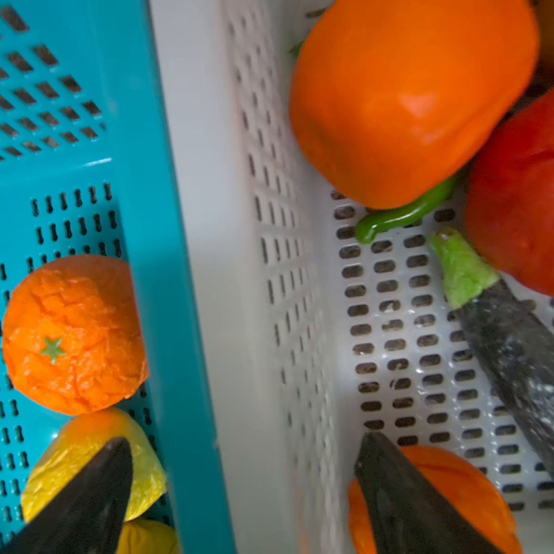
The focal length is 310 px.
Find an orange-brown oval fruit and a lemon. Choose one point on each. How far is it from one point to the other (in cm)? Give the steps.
Orange-brown oval fruit: at (74, 352), depth ~ 12.8 cm
Lemon: at (89, 430), depth ~ 14.8 cm
Offset across the image ~ 3.9 cm
Depth offset = 14.8 - 12.8 = 2.0 cm
Distance = sqrt(offset across the image**2 + depth offset**2) = sqrt(3.9**2 + 2.0**2) = 4.4 cm
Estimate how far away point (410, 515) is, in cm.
6.8
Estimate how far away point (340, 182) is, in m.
0.131
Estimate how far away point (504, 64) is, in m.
0.094
